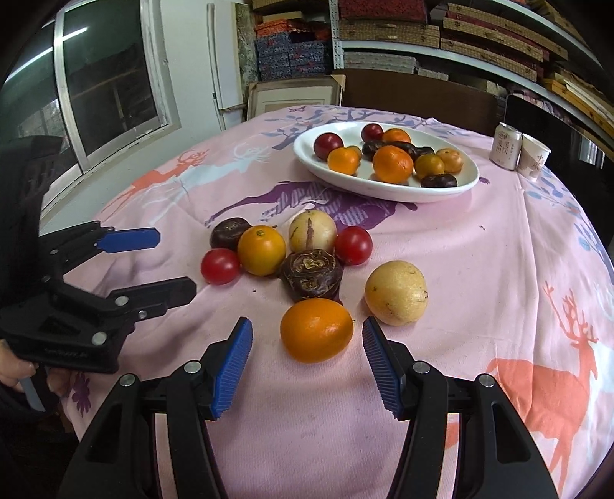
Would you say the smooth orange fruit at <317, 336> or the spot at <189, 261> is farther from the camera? spot at <189, 261>
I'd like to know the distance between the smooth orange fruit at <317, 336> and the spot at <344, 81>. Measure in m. 1.337
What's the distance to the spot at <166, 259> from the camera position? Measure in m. 0.201
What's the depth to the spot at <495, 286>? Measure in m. 0.153
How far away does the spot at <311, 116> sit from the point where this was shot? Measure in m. 0.544
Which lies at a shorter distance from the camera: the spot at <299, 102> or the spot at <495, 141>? spot at <495, 141>
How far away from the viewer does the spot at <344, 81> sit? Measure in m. 0.983
